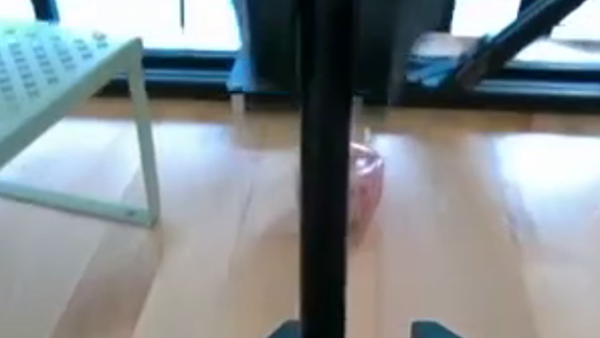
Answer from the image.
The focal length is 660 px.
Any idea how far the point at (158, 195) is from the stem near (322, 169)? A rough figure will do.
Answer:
approx. 0.39 m
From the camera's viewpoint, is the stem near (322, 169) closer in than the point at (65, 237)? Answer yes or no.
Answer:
yes
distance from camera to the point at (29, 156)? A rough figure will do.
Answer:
approx. 0.54 m
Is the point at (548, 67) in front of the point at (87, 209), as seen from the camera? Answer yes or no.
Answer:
no
